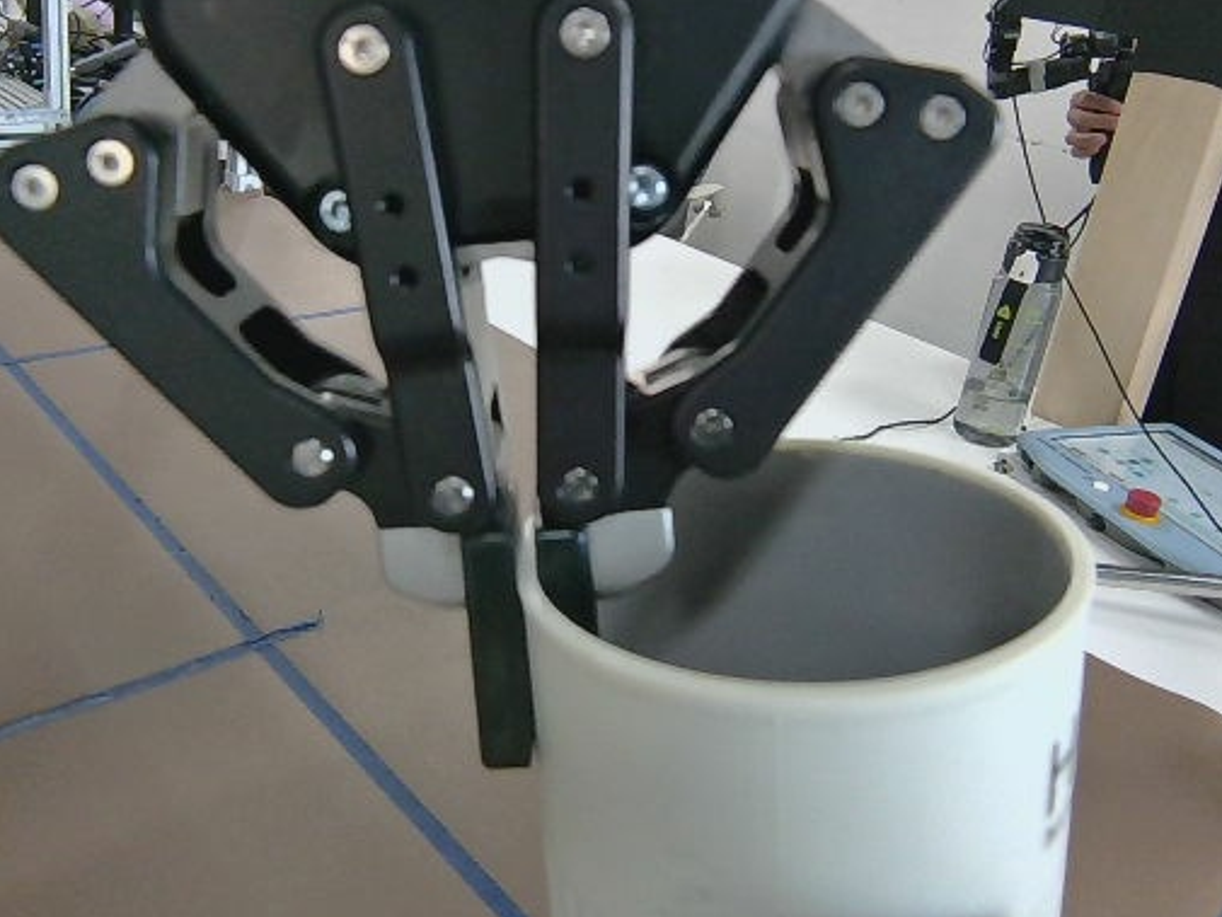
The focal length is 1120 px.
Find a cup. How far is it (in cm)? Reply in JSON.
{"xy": [811, 734], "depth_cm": 13.4}
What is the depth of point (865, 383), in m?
1.329
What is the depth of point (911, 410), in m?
1.267
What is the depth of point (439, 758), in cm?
52.1
